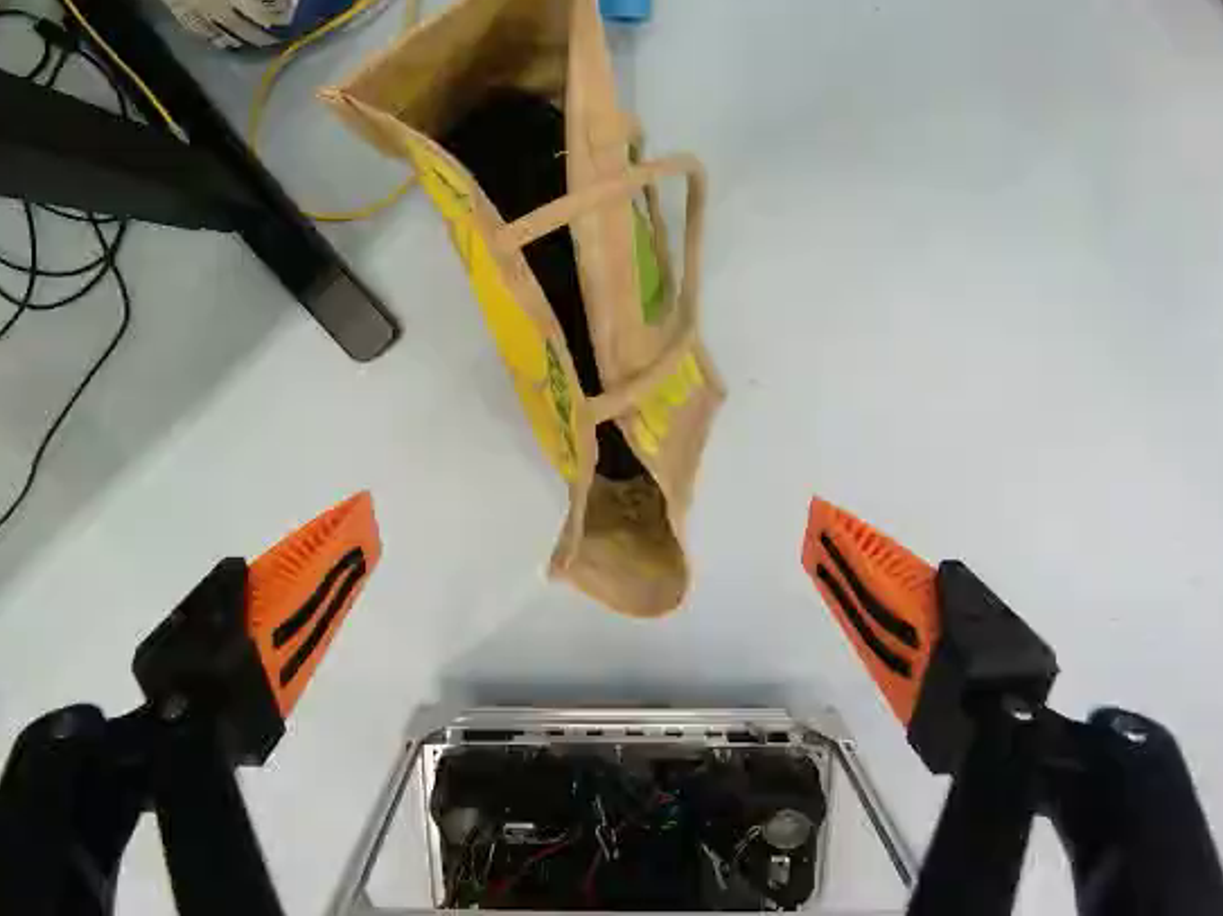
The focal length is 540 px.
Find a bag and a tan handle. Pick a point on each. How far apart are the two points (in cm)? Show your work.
Bag: pixel (526, 34), depth ~ 40.9 cm
Tan handle: pixel (576, 204), depth ~ 36.2 cm
Difference in the image plane ~ 15.2 cm
Depth difference = 40.9 - 36.2 = 4.7 cm
Straight-line distance = sqrt(difference in the image plane**2 + depth difference**2) = sqrt(15.2**2 + 4.7**2) = 15.9 cm
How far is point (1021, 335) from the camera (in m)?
0.671
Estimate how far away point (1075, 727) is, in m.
0.104
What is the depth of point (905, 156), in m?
0.644
